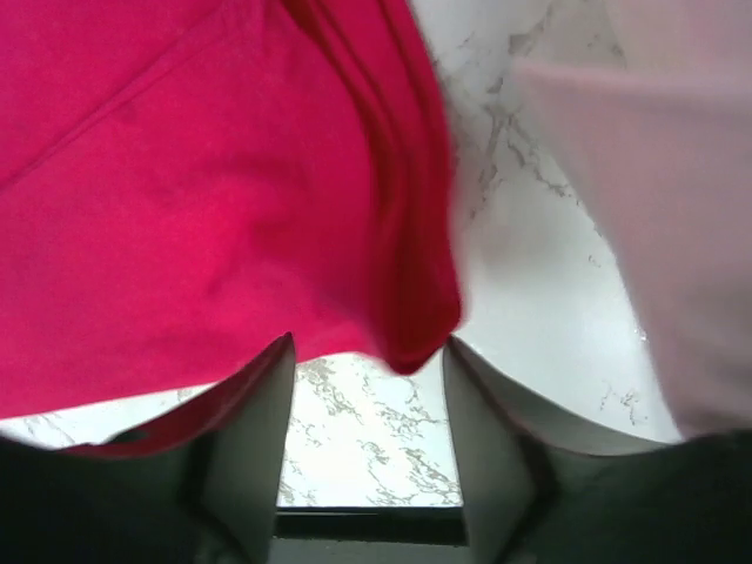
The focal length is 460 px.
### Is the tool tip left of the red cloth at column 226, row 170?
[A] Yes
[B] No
B

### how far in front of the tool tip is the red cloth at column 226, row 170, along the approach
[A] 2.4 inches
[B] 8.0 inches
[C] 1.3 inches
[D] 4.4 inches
A

